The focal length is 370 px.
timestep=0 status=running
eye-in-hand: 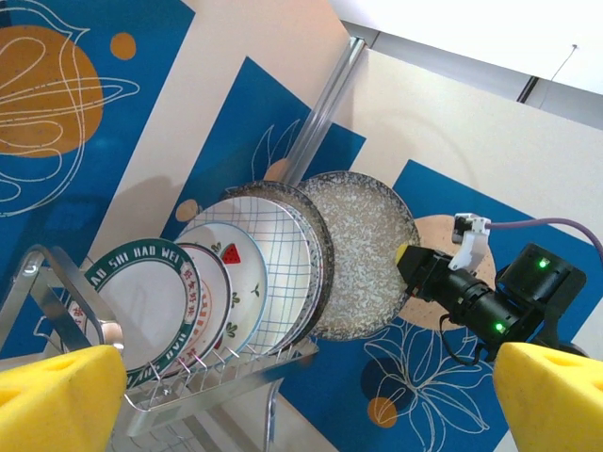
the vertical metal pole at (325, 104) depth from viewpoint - 870 mm
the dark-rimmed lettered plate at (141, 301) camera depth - 438 mm
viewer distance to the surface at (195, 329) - 445 mm
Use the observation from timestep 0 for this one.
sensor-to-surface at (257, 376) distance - 490 mm
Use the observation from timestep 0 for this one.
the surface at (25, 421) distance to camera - 64 mm
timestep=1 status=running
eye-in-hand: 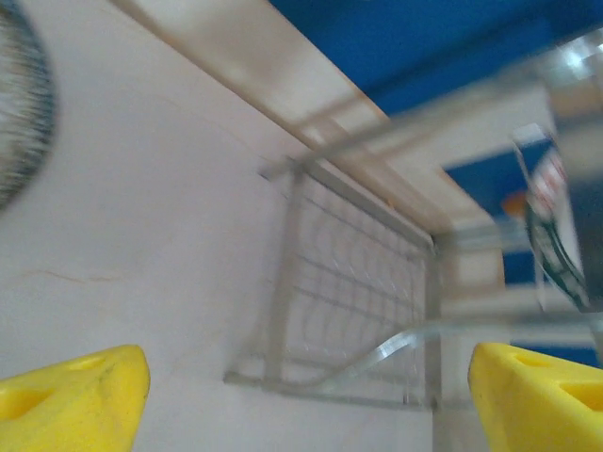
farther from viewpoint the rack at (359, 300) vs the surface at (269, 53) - the rack at (359, 300)
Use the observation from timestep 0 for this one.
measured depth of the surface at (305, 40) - 747 mm
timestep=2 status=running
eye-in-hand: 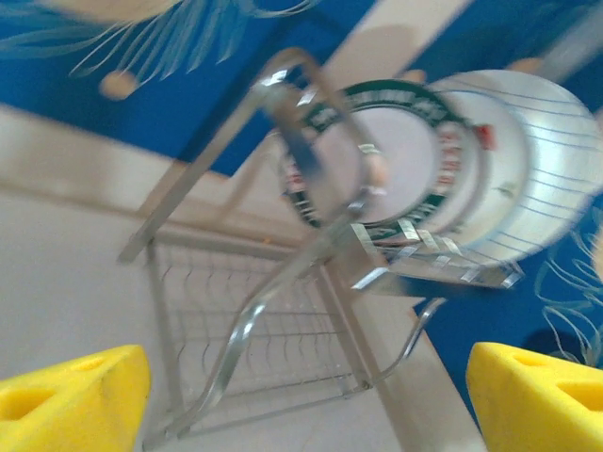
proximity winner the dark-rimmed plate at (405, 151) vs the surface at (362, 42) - the dark-rimmed plate at (405, 151)
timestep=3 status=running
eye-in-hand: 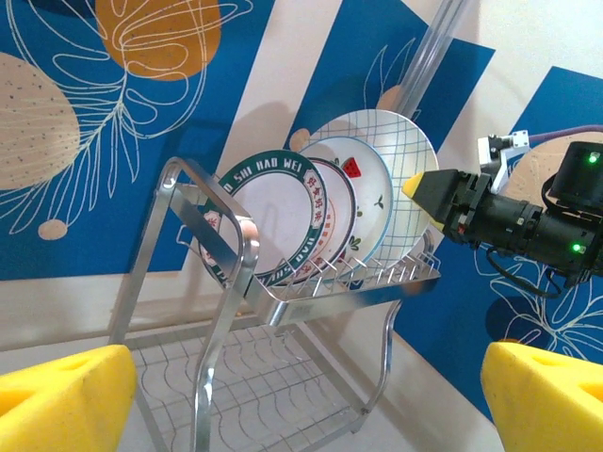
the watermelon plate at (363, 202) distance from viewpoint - 481 mm
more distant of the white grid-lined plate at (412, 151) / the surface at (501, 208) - the white grid-lined plate at (412, 151)
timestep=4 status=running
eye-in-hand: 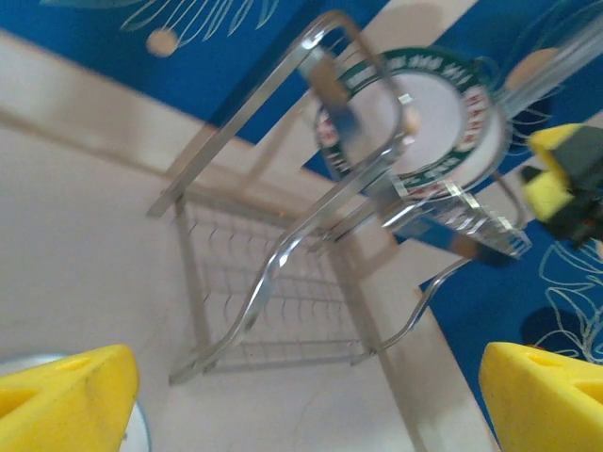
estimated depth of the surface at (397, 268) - 896 mm
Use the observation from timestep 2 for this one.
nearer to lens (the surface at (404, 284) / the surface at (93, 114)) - the surface at (404, 284)
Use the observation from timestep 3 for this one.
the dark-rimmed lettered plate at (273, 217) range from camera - 444 mm
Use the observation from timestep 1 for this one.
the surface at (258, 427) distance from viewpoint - 425 mm
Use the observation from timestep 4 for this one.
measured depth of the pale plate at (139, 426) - 398 mm
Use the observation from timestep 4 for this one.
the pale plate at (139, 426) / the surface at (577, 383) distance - 442 mm
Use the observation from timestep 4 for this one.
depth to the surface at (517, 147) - 763 mm
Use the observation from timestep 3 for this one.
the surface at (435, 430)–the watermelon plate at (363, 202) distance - 589 mm
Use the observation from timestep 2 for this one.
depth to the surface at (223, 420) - 505 mm
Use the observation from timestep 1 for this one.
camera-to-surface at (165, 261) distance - 383 mm
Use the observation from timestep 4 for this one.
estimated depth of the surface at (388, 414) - 711 mm
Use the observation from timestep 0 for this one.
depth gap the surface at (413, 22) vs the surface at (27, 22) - 2497 mm
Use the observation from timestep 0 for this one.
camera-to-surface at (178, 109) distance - 603 mm
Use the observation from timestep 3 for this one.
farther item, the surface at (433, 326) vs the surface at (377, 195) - the surface at (433, 326)
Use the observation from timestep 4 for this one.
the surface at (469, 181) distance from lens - 383 mm
